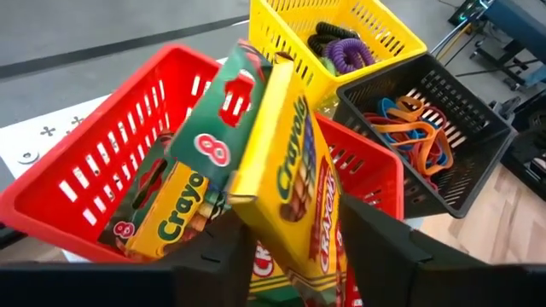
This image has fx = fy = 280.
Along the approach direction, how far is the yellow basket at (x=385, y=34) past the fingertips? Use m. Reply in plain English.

In the pointing direction, the distance still to close between the jaws and the yellow basket at (x=385, y=34) is 0.235 m.

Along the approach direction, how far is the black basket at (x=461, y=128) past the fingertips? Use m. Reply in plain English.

In the pointing direction, the distance still to close between the jaws and the black basket at (x=461, y=128) is 0.182 m.

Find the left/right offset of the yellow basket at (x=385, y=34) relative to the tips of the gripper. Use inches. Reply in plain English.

Compared with the fingertips, the yellow basket at (x=385, y=34) sits off to the side by 4.3 in right.

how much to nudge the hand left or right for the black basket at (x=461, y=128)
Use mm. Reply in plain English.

The lateral shift required before the jaws line up with the black basket at (x=461, y=128) is 183 mm right.

